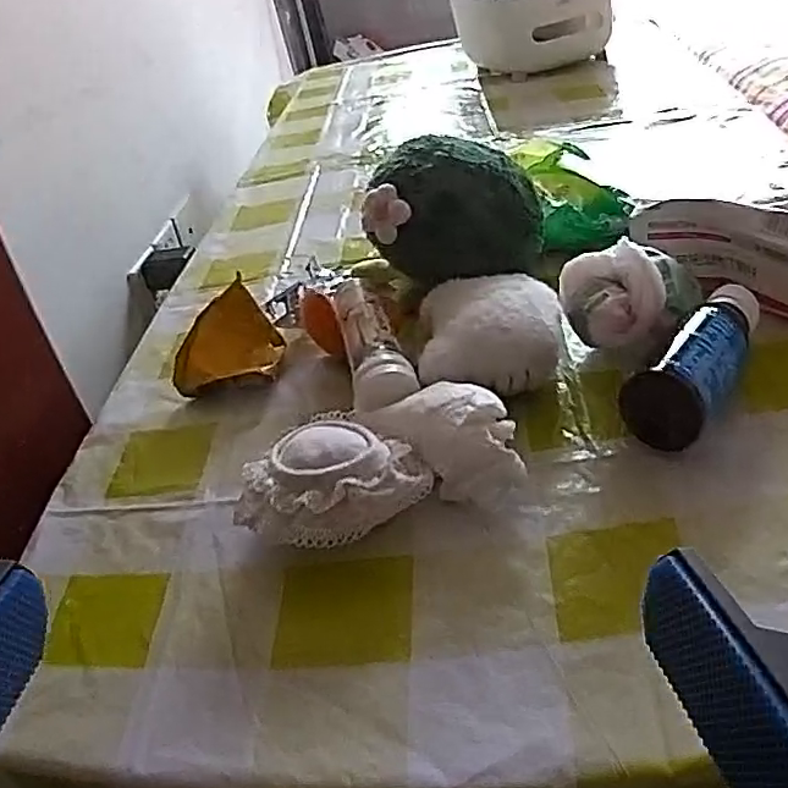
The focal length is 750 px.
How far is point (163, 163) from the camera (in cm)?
103.9
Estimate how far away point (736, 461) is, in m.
0.30
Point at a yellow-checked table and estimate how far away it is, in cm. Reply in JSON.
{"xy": [589, 594], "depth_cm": 26.7}
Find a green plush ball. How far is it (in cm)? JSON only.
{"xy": [455, 209], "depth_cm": 41.3}
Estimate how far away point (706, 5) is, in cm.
110.6
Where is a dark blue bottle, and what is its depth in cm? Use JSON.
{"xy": [693, 362], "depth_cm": 30.2}
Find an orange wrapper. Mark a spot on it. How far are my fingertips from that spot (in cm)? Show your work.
Where the fingertips would meet: pixel (343, 543), depth ≈ 13.1 cm
Orange wrapper: pixel (229, 350), depth ≈ 44.6 cm
Forward = object depth − fingertip depth = 44.6 − 13.1 = 31.5 cm
Right of the fingertips ≈ -6.9 cm
Down from the fingertips ≈ -3.4 cm
Straight-line distance = √(forward² + right² + down²) = √(31.5² + (-6.9)² + (-3.4)²) = 32.4 cm
